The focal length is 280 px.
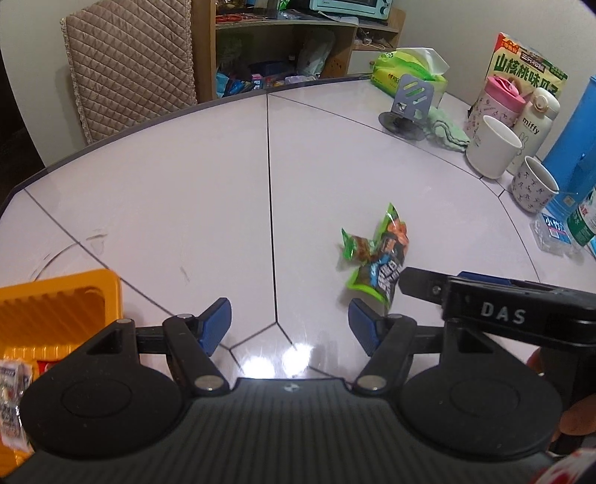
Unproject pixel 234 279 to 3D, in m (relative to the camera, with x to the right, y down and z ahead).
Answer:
(-0.049, 0.039, 0.237)

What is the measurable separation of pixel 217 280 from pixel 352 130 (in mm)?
305

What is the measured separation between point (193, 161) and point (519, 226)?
1.603 feet

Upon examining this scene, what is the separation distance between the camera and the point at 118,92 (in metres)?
0.709

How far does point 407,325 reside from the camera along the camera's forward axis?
0.298 feet

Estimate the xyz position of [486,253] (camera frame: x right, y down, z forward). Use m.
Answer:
(0.249, 0.023, 0.289)

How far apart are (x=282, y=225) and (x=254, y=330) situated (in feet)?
0.362

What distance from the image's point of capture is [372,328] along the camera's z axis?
10.5cm

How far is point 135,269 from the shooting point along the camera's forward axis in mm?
229

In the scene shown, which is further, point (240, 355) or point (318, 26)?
point (318, 26)

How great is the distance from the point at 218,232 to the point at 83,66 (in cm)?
84.2

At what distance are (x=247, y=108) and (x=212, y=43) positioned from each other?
476mm

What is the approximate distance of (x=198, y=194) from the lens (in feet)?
0.951

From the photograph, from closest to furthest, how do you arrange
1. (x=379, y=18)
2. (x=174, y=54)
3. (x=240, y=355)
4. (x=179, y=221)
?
1. (x=240, y=355)
2. (x=179, y=221)
3. (x=174, y=54)
4. (x=379, y=18)

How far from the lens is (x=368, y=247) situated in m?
0.251

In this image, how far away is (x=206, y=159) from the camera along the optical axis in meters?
0.325

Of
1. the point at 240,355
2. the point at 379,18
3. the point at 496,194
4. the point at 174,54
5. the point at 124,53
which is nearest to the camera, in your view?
the point at 240,355

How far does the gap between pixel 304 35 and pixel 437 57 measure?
35.62 inches

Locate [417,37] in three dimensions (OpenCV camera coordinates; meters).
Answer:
(0.576, -0.899, 0.929)

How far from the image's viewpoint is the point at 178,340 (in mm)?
81

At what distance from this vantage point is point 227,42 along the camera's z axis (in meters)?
0.989

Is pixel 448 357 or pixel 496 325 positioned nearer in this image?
pixel 448 357

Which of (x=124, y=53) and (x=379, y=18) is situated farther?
(x=379, y=18)
